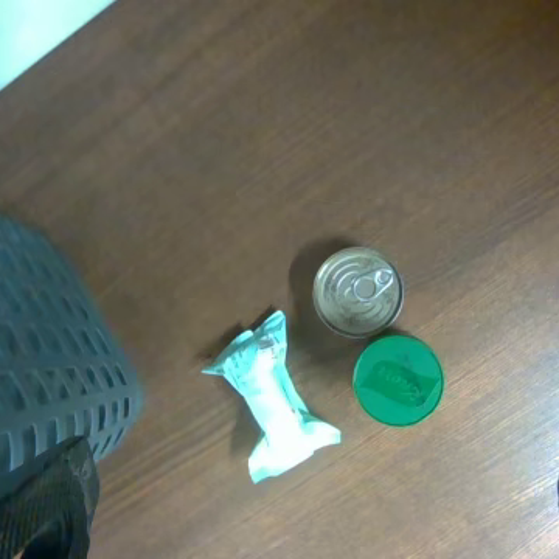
The teal packet seen at 250,365: which way does the tin can seen at 357,280 have to move to get there, right or left?
left
To bring the green-lidded jar seen at 399,379 to the teal packet seen at 250,365, should the robot move it toward the left or the right side of the image?
left
Down or up in the picture: which way must the teal packet seen at 250,365 go to end up at the tin can seen at 357,280?
up
To reach the green-lidded jar seen at 399,379, which vertical direction in the picture must the tin can seen at 357,280 travel?
down
Is a 70 centimetres forward movement of the gripper going to undershoot the tin can seen at 357,280 with the fingertips?
Nope
